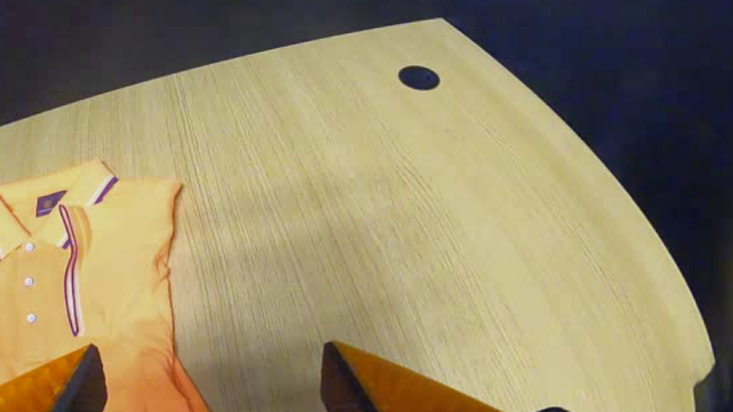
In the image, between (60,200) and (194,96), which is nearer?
(60,200)

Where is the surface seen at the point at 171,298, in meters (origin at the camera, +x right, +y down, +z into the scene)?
(-0.161, 0.093, 0.331)

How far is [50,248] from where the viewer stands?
1.088 feet

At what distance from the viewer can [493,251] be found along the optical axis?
38.7 centimetres

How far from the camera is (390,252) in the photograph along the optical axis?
1.248 ft

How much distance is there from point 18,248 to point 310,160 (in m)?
0.330

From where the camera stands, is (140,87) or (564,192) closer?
(564,192)

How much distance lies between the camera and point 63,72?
0.421 meters

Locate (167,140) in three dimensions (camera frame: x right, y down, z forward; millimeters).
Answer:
(-228, -87, 451)

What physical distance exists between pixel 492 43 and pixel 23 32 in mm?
703

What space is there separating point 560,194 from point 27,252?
1.840ft

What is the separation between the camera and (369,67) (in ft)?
1.819

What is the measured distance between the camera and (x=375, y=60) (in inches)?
22.23

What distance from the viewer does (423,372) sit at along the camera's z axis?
314 mm

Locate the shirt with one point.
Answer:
(64, 312)

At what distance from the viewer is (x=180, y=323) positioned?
1.041 ft

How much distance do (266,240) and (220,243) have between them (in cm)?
4.2

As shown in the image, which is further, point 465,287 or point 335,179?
point 335,179
